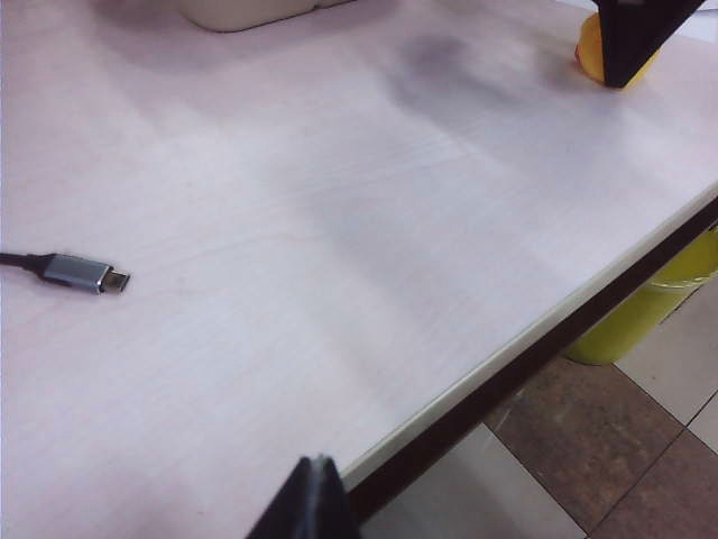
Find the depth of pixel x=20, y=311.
181 mm
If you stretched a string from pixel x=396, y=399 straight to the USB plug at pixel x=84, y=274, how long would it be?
120 mm
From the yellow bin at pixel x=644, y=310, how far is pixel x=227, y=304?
847 mm
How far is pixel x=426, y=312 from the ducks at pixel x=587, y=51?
196 mm
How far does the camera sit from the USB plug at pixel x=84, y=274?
184 mm
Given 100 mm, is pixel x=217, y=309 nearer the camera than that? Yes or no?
no
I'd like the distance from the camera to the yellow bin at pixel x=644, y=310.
858 mm
